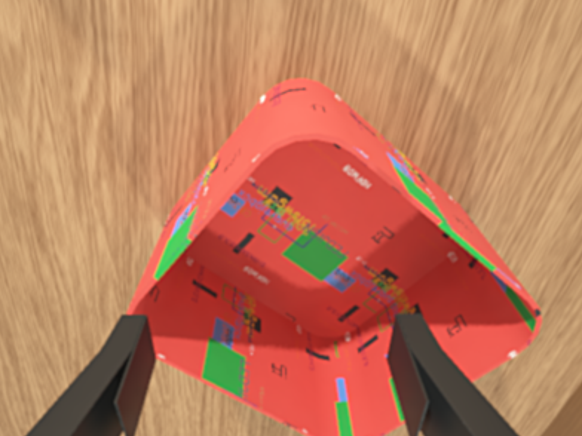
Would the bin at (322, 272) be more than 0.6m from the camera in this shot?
no
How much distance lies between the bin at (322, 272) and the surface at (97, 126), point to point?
0.167m
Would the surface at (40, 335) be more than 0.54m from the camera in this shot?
no
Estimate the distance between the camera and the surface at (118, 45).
0.213m
